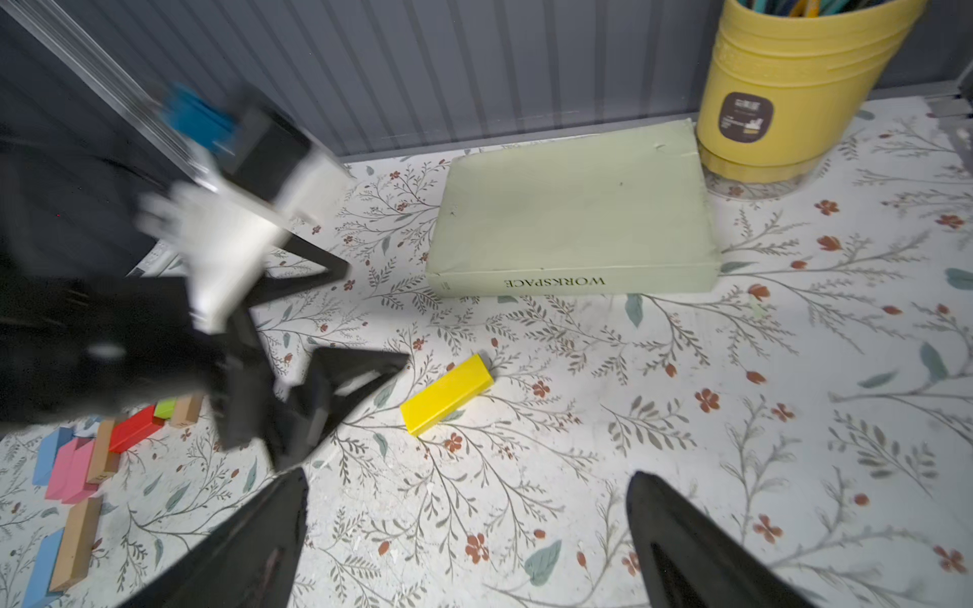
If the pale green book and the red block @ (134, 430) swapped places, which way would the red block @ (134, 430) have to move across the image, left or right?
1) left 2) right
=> 2
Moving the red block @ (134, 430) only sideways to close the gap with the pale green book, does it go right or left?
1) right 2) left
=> 1
